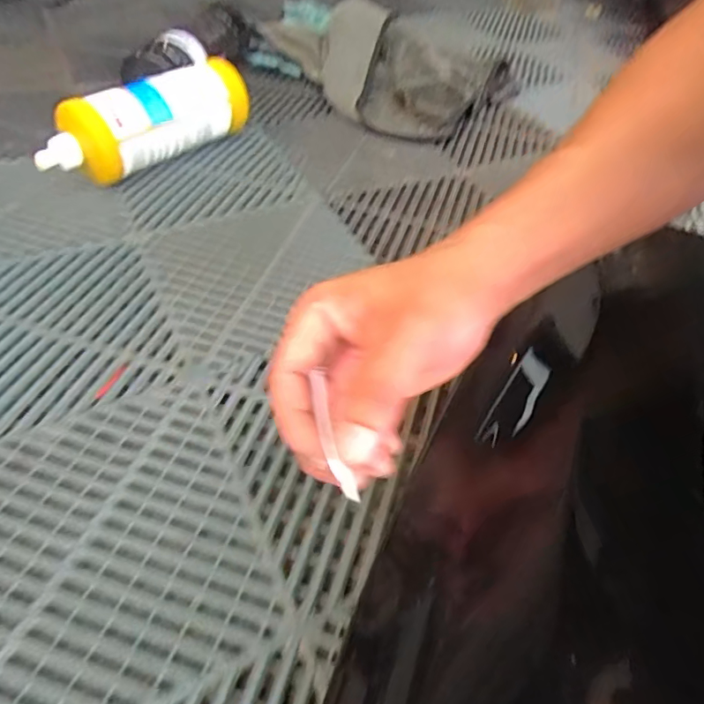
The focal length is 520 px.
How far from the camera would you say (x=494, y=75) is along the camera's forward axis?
2.694ft

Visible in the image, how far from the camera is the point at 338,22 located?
30.67 inches

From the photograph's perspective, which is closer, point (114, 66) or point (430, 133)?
point (430, 133)

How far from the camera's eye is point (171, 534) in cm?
31.9

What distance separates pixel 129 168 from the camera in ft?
1.83

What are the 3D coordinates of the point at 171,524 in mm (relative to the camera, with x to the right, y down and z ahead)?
(-112, 107, 323)

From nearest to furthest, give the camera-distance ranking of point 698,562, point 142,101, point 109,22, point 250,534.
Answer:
point 250,534
point 698,562
point 142,101
point 109,22

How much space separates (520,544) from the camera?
1.005 ft

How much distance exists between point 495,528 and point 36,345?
0.37 m

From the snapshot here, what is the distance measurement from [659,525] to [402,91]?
61.6 cm

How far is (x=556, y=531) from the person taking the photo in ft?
1.00

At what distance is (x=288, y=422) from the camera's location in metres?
0.22

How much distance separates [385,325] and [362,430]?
1.73 inches

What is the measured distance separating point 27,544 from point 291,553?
15.6 centimetres

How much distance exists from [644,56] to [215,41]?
2.070ft

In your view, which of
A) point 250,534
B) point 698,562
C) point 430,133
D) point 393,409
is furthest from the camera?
point 430,133

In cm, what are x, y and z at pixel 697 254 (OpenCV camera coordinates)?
(26.0, -7.3, 39.2)

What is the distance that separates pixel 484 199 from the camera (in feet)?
2.05

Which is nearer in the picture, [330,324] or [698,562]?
[330,324]

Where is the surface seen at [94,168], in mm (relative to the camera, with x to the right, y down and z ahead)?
(-267, -191, 541)

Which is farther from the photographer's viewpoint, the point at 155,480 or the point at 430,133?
the point at 430,133

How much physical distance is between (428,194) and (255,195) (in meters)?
0.20

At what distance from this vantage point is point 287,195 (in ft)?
1.92
